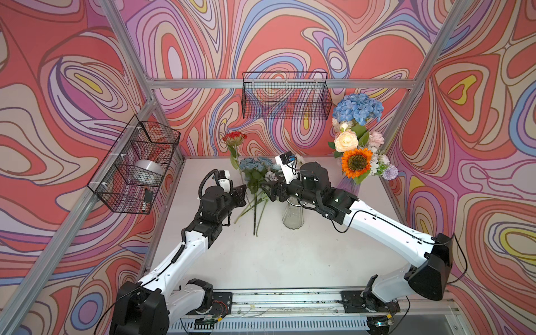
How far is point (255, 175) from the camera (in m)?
1.013
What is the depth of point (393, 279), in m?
0.557
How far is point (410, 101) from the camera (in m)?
0.984
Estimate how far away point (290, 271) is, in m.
0.821
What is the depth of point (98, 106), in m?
0.672
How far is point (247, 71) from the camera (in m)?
0.919
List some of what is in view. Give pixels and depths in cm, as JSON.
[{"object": "pink peony flower stem", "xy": [376, 139], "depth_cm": 85.8}, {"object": "orange flower green leaves stem", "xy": [356, 164], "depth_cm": 68.2}, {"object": "blue hydrangea flower stem", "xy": [359, 107], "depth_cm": 75.4}, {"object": "cream peach rose bunch", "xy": [346, 140], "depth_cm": 72.7}, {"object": "pastel mixed flower bouquet", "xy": [380, 165], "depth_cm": 79.1}, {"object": "silver tape roll", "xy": [148, 172], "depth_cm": 71.2}]
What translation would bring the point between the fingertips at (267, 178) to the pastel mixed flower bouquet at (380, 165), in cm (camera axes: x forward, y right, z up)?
8.2, 43.5, 4.9
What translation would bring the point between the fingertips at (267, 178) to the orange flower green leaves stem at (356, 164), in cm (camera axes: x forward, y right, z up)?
-2.7, 29.6, 5.0
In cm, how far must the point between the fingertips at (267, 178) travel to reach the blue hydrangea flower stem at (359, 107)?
42.9
